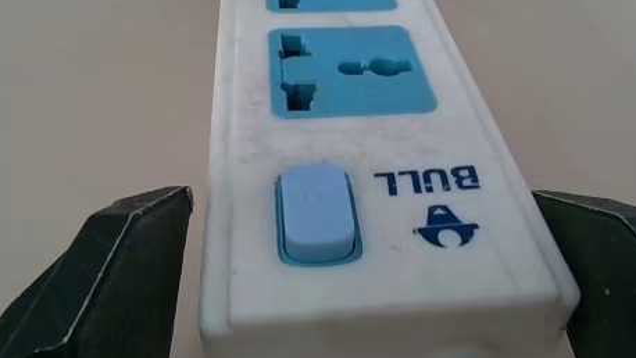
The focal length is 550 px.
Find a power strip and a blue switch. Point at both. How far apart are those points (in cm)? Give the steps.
Power strip: pixel (382, 256), depth ≈ 8.1 cm
Blue switch: pixel (317, 222), depth ≈ 8.1 cm
Gap in the image plane ≈ 1.1 cm
Depth gap = 8.1 - 8.1 = 0.0 cm
Distance = sqrt(gap in the image plane^2 + depth gap^2) = sqrt(1.1^2 + 0.0^2) = 1.1 cm
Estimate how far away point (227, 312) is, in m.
0.074
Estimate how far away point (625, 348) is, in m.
0.073
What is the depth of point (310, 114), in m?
0.104
